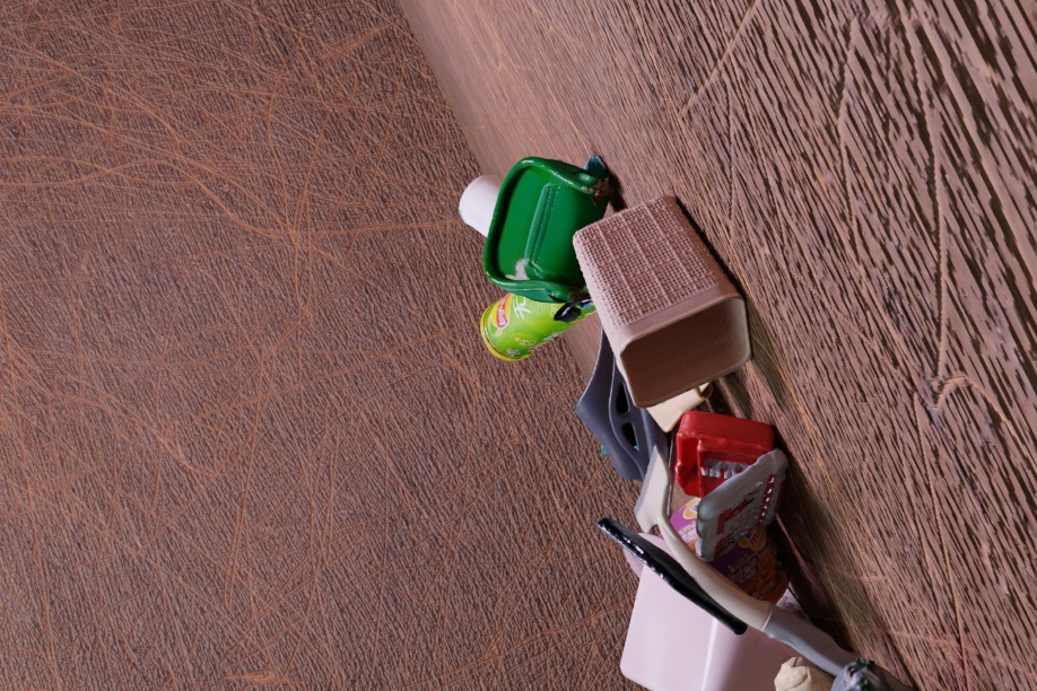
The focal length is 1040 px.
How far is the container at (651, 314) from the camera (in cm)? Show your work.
Edge pixels: (626, 208), (702, 384)
Physical size ~ 13.4 cm
Size in pixels = sqrt((702 - 626)**2 + (384 - 208)**2) = 192 px
Depth = focal length * physical size / size in pixels = 1040 * 13.4 / 192 = 72.6 cm
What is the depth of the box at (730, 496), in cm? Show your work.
Edge pixels: (711, 412), (711, 562)
Physical size ~ 12.3 cm
Size in pixels = 562 - 412 = 150 px
Depth = focal length * physical size / size in pixels = 1040 * 12.3 / 150 = 85.3 cm
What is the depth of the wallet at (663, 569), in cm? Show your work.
Edge pixels: (602, 517), (744, 632)
Physical size ~ 14.4 cm
Size in pixels = sqrt((744 - 602)**2 + (632 - 517)**2) = 183 px
Depth = focal length * physical size / size in pixels = 1040 * 14.4 / 183 = 81.8 cm
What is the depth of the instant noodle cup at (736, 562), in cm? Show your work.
Edge pixels: (676, 511), (795, 606)
Physical size ~ 14.9 cm
Size in pixels = sqrt((795 - 676)**2 + (606 - 511)**2) = 152 px
Depth = focal length * physical size / size in pixels = 1040 * 14.9 / 152 = 101.9 cm
